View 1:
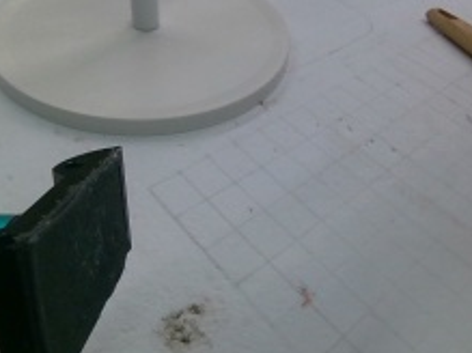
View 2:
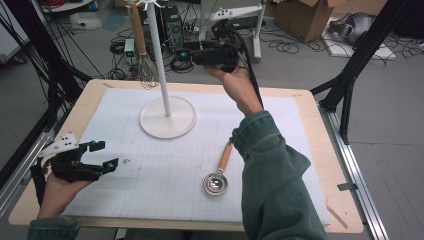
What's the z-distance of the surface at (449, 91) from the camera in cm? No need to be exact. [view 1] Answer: 33
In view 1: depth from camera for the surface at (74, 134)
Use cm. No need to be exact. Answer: 27
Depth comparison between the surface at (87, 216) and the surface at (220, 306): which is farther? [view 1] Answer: surface at (220, 306)
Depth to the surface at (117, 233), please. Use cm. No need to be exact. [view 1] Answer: 10
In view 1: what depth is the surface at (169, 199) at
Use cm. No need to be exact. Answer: 24
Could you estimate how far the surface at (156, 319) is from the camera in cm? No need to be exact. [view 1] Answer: 20
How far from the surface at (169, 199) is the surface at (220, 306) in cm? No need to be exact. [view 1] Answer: 6
